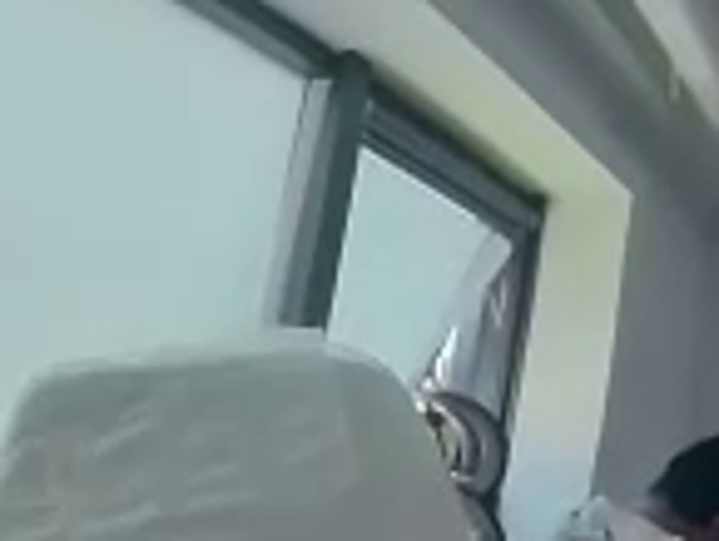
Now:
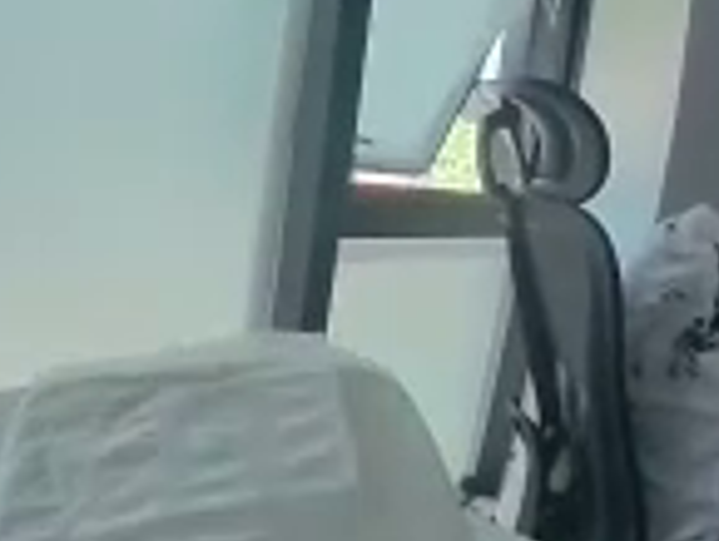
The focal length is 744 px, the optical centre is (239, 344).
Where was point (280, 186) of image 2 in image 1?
hidden
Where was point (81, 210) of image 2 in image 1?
hidden
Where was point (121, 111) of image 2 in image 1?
hidden
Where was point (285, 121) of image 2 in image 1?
hidden
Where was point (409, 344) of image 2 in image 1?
out of view
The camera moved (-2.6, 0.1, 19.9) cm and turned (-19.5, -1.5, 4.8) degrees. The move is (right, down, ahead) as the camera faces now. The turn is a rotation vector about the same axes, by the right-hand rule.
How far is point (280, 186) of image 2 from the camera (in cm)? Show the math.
In image 1: hidden, so can't triangulate
Depth ≈ 126.3 cm
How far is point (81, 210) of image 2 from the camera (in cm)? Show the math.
In image 1: hidden, so can't triangulate
Depth ≈ 105.0 cm
